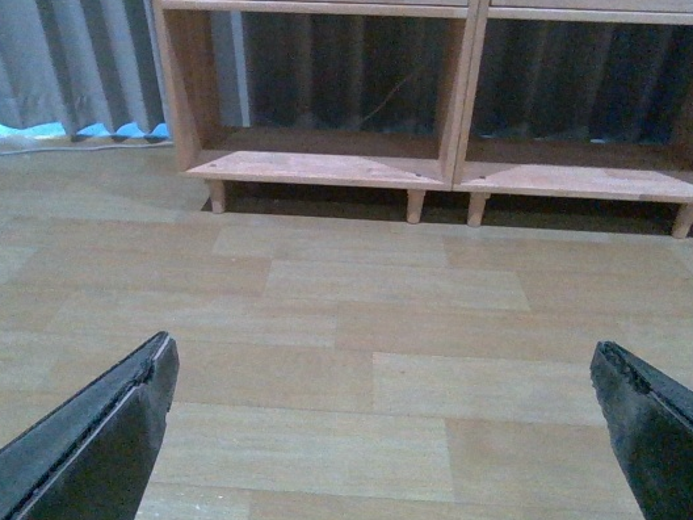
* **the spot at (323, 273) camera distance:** 1016 millimetres
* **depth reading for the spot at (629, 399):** 91 millimetres
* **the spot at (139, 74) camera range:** 1353 millimetres
